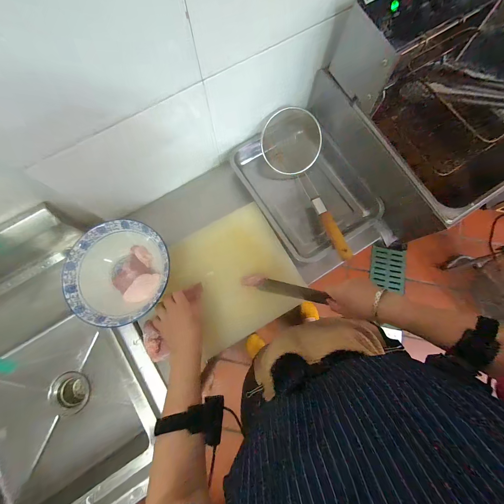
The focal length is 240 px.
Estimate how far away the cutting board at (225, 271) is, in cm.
55.6
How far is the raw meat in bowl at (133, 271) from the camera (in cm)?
51.9
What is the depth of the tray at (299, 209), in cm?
62.1
